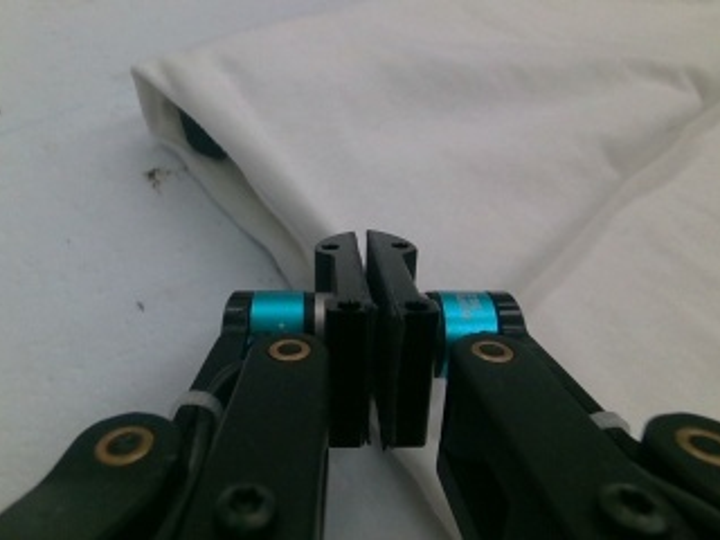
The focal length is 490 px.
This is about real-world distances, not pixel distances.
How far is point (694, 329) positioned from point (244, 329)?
0.439 feet

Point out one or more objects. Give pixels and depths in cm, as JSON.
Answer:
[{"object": "cloth", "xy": [469, 136], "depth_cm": 17.5}]

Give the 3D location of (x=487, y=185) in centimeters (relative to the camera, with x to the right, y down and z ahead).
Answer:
(4.1, -2.8, 16.5)

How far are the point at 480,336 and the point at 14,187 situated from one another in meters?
0.133

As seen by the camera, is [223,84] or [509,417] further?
[223,84]

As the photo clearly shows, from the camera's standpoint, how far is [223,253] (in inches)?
5.22

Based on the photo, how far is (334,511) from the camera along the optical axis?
103 mm

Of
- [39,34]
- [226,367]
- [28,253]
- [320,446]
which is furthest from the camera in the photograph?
[39,34]

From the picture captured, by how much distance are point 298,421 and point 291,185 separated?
82mm

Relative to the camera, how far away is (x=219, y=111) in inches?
5.51

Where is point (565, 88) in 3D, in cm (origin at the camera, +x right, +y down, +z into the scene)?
(8.1, -7.2, 20.1)

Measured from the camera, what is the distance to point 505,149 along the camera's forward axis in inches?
6.90

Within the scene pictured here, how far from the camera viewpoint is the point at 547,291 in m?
0.145

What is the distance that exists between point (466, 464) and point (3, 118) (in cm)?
16.5

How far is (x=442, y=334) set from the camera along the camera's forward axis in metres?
0.087

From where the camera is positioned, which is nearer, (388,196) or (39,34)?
(388,196)

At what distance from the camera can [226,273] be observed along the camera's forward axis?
0.129 metres

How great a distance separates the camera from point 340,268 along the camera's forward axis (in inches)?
3.68
